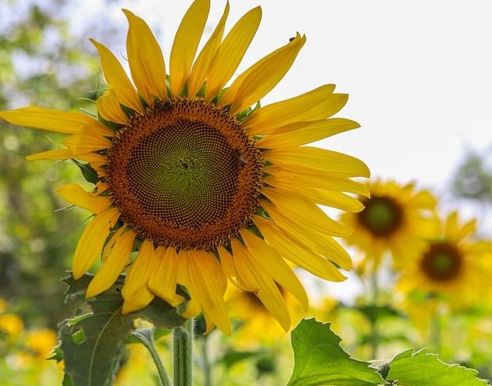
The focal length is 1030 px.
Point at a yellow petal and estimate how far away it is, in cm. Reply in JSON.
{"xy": [317, 161], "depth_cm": 68.4}
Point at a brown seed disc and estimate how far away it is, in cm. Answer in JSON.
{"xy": [184, 174], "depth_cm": 69.6}
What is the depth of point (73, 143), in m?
0.639
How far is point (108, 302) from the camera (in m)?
0.647
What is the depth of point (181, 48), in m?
0.662
